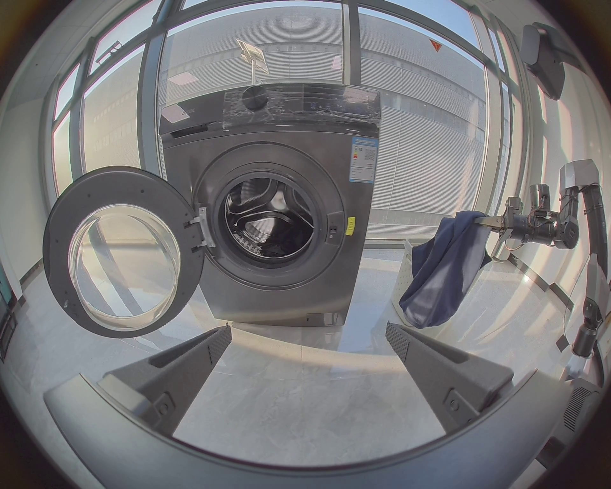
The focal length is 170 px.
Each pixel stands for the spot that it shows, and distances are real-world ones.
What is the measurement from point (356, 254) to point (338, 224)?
0.379 feet

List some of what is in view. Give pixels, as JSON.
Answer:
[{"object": "round door", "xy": [121, 251]}]

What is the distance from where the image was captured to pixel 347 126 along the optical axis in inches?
12.84

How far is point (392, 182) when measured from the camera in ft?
3.78

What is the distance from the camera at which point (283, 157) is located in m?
0.37

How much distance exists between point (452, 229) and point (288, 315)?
627mm

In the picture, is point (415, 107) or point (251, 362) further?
point (415, 107)

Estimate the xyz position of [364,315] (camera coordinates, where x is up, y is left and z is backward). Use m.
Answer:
(-0.347, -0.288, -0.742)

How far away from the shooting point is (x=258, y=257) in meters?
0.58

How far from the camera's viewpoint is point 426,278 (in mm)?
390

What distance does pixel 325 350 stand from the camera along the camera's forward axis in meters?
0.59

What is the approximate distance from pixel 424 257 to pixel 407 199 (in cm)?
100.5

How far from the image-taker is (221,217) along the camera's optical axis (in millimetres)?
468

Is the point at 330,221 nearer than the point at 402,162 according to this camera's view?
Yes

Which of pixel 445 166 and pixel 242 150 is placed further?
pixel 445 166

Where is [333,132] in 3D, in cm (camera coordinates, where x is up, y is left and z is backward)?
(25.8, -6.3, -33.6)

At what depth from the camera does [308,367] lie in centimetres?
52.3

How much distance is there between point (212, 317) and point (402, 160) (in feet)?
5.20
